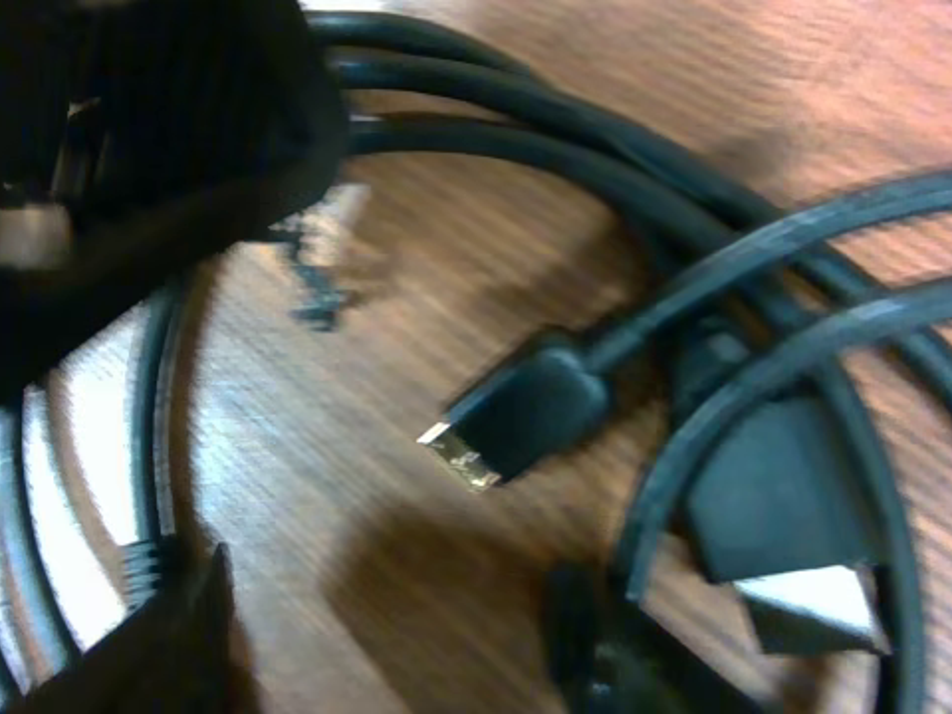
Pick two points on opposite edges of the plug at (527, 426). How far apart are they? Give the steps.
True span ≈ 1.4 cm
Opposite edges: (486, 377), (550, 453)
Span in the image = √((550 - 486)² + (453 - 377)²) = 99 px
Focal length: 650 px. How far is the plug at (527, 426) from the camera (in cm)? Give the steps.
Depth = focal length · true span / span in the image = 650 · 1.4 / 99 = 9.2 cm
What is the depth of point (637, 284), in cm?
9.9
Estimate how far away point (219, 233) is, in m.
0.080
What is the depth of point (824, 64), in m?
0.095
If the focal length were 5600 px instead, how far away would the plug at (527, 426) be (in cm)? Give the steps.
Depth = focal length · true span / span in the image = 5600 · 1.4 / 99 = 79.2 cm
